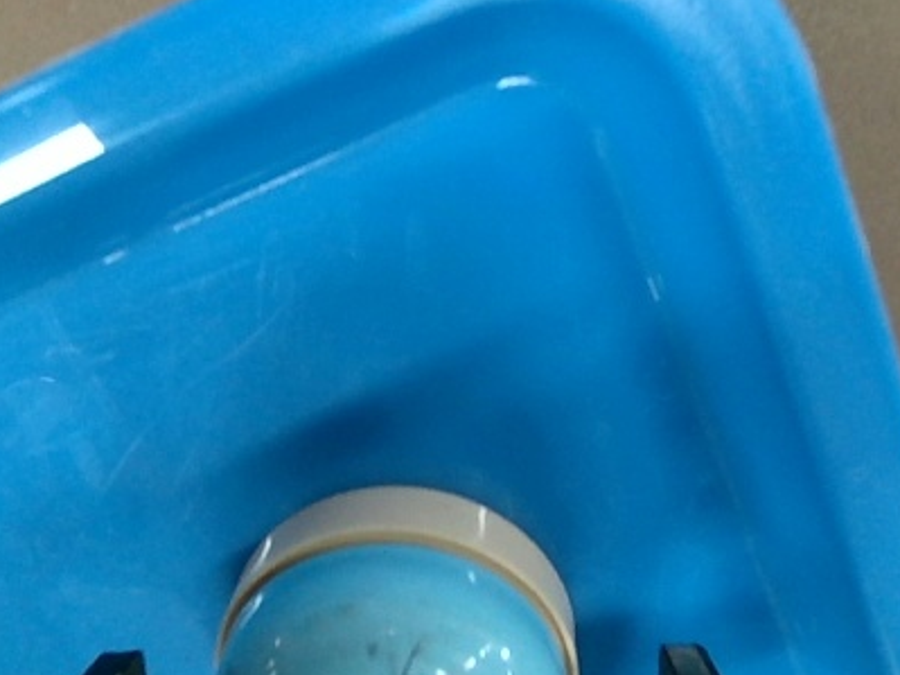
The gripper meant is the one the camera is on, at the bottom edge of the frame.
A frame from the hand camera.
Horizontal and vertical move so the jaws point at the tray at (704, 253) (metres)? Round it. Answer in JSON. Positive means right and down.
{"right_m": 0.05, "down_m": -0.08}
